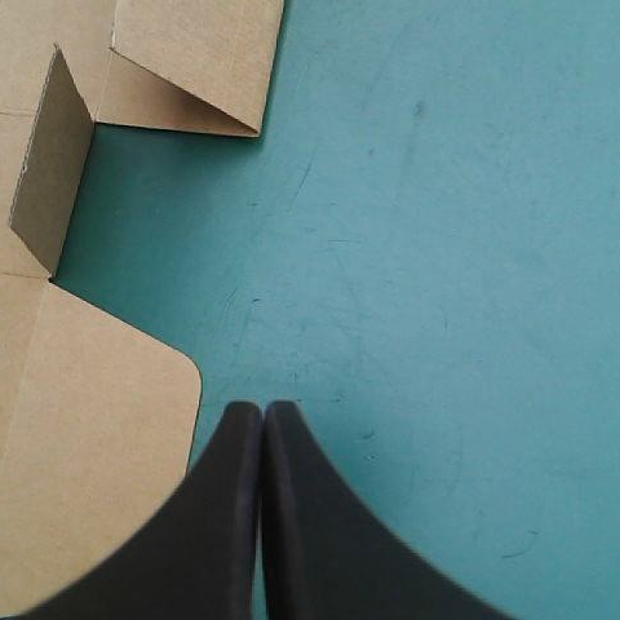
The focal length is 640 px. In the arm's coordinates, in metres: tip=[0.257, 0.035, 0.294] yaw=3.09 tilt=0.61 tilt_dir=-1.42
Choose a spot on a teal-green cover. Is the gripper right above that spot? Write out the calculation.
Teal-green cover: pixel (463, 258)
Spot straight below the gripper: (310, 437)
Error right in the image ≈ 0.082 m
Error up in the image ≈ 0.096 m
Image right, in the arm's axes = (cos(yaw), sin(yaw)) = (cos(3.09), sin(3.09)) = (-0.999, 0.052)
Image up, in the arm's axes = (-sin(yaw), cos(yaw)) = (-0.052, -0.999)
Move = error right · image right + error up · image up = 0.082 · (-0.999, 0.052) + 0.096 · (-0.052, -0.999) = (-0.087, -0.092) m
Goal = tip + move = (0.257, 0.035) + (-0.087, -0.092) = (0.170, -0.057) m
Distance to move = √((-0.087)² + (-0.092)²) = 0.127 m
Lined up (within 0.02 m)? 0.127 ≥ 0.02, so no
